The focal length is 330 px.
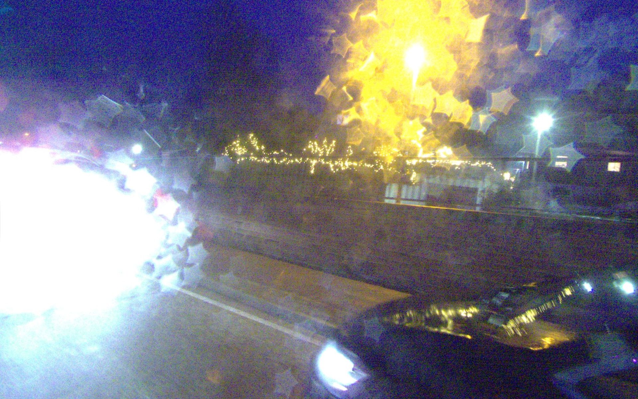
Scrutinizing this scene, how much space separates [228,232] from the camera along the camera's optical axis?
9339mm

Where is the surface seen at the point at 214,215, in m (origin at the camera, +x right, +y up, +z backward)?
(-3.23, -0.21, -9.96)

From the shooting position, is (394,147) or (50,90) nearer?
(50,90)

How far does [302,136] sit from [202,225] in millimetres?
23440

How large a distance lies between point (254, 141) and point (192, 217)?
1054 centimetres

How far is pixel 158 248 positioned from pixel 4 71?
184 inches

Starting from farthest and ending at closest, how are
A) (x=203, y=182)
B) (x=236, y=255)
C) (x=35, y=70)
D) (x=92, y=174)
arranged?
(x=203, y=182) → (x=236, y=255) → (x=92, y=174) → (x=35, y=70)

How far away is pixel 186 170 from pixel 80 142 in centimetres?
750

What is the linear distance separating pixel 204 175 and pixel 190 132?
26508 mm

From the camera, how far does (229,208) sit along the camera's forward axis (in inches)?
375

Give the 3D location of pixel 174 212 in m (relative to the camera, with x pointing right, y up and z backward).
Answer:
(-5.06, -0.14, -11.38)

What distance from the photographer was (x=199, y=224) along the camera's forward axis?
10.4 m

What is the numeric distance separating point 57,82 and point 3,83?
502 millimetres

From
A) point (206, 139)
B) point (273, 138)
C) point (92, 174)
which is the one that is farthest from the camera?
point (206, 139)

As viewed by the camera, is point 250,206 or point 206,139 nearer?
point 250,206

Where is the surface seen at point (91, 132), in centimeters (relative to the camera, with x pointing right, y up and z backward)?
(-305, 97, -436)

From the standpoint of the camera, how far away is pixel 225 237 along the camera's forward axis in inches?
370

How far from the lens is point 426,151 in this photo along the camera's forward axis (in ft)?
82.2

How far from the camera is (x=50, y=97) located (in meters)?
3.99

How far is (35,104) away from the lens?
3816 mm

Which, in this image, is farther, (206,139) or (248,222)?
(206,139)

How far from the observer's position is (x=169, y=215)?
11610 millimetres

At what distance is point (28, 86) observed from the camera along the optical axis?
12.2 feet
